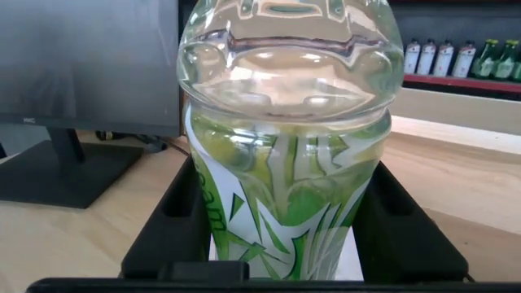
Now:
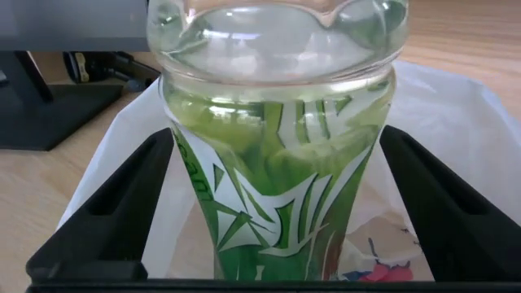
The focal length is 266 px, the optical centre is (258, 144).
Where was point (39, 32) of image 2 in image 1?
[90, 115]
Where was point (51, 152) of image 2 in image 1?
[88, 210]
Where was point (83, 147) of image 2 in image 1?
[113, 206]
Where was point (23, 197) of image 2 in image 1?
[69, 250]
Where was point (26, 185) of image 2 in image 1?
[70, 240]
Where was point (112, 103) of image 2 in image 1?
[134, 164]
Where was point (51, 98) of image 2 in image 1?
[83, 157]
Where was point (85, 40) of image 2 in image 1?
[126, 124]
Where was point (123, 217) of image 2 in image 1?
on the gripper
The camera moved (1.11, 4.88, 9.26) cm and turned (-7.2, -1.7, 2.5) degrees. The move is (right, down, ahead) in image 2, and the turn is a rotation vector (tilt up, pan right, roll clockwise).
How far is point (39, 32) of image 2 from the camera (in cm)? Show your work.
In image 1: (90, 115)
Lens distortion: small
Corrected for the turn = (90, 115) rotated by (7.2, 1.7, -2.5) degrees = (96, 89)
Parallax in x = 96 - 39 = 57 px
Pixels from centre = 96 - 258 = -162 px
Depth = (focal length * move right - pixels from centre * move ahead) / parallax = (266 * 1.11 - (-162) * 9.26) / 57 = (295.26 - (-1500.12)) / 57 = 1795.38 / 57 = 31.5 cm
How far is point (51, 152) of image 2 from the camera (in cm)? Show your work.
In image 1: (88, 210)
Lens distortion: small
Corrected for the turn = (88, 210) rotated by (7.2, 1.7, -2.5) degrees = (105, 181)
Parallax in x = 105 - 51 = 54 px
Pixels from centre = 105 - 258 = -153 px
Depth = (focal length * move right - pixels from centre * move ahead) / parallax = (266 * 1.11 - (-153) * 9.26) / 54 = (295.26 - (-1416.78)) / 54 = 1712.04 / 54 = 31.7 cm
